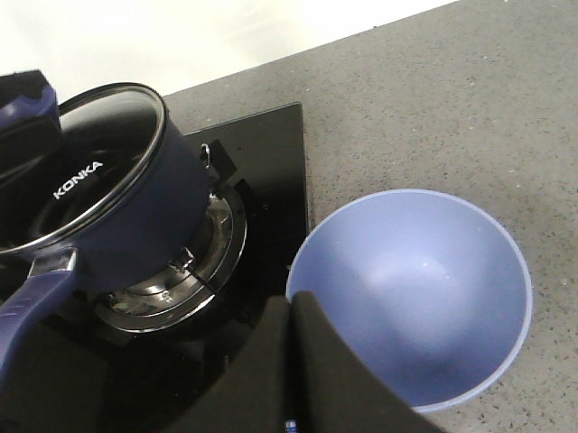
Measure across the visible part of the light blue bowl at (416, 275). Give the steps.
Physical span: about 14.8 cm
Opposite edges: (338, 210), (509, 365)
Span in pixels = sqrt((509 - 338)^2 + (365 - 210)^2) = 231 px
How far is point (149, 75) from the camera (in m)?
0.606
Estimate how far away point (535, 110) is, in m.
0.410
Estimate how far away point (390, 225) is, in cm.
33.9
